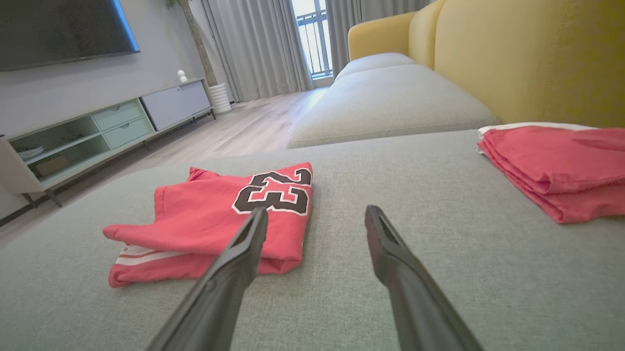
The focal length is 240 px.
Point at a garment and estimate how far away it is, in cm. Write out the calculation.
Pixel: (215, 220)
Opposite edges: (102, 231), (309, 214)
Span in the image = √((309 − 102)² + (231 − 214)²) = 208 px
Real span ≈ 21.5 cm
Distance from the camera = focal length × real span ÷ span in the image = 240 × 21.5 ÷ 208 = 24.8 cm
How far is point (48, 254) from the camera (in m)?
0.321
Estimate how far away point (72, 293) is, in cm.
24.8
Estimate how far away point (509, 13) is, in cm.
52.7
